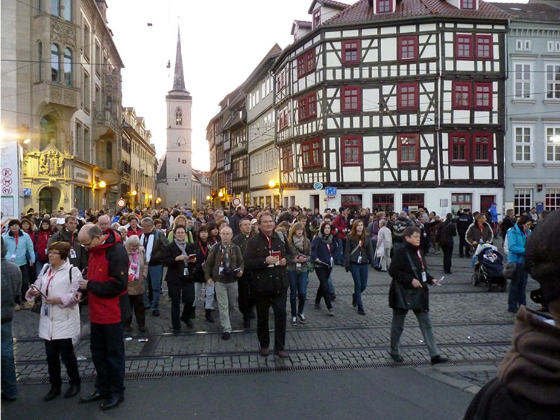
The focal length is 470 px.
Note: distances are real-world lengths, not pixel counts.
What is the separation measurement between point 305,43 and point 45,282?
100.0ft

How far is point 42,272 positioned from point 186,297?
3.22 meters

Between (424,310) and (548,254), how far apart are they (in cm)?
537

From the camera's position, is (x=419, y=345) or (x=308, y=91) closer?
(x=419, y=345)

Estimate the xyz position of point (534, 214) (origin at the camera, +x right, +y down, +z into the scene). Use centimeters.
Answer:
(1300, 25, 2395)

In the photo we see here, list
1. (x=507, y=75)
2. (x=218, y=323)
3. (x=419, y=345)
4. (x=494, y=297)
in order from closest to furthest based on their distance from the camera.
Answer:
(x=419, y=345)
(x=218, y=323)
(x=494, y=297)
(x=507, y=75)

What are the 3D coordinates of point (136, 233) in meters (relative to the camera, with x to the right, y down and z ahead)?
(-3.18, 0.52, 10.43)

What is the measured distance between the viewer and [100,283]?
204 inches

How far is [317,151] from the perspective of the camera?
3183 cm

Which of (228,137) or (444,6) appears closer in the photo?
(444,6)

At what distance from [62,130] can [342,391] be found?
2757 centimetres

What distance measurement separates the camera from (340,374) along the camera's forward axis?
606 cm

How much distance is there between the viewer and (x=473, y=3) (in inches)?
1199

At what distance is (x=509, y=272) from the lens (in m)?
9.21

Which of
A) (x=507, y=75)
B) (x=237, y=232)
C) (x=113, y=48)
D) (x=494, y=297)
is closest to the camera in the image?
(x=494, y=297)

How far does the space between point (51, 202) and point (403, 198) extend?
21.8 m

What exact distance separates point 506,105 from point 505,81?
5.04 ft

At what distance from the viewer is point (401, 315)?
6551 millimetres

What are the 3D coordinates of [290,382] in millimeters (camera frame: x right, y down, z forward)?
(131, 2124, 5797)

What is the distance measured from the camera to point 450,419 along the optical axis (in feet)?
15.3

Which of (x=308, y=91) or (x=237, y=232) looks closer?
(x=237, y=232)

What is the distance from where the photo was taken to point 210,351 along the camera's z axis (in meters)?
7.07

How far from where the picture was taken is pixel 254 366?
6.41 m
